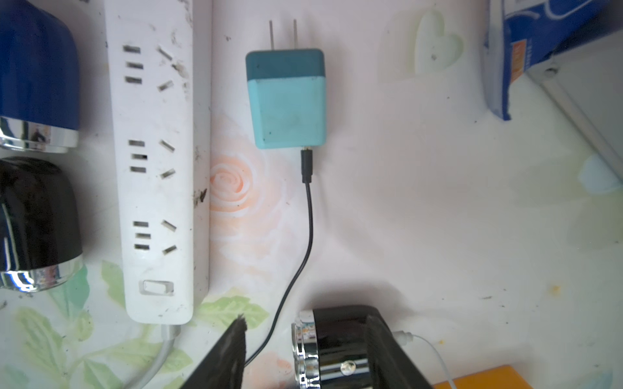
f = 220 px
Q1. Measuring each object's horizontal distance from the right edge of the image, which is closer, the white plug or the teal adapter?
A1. The white plug

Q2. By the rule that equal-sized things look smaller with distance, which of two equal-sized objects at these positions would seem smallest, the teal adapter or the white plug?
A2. The white plug

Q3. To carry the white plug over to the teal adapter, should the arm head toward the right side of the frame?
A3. No

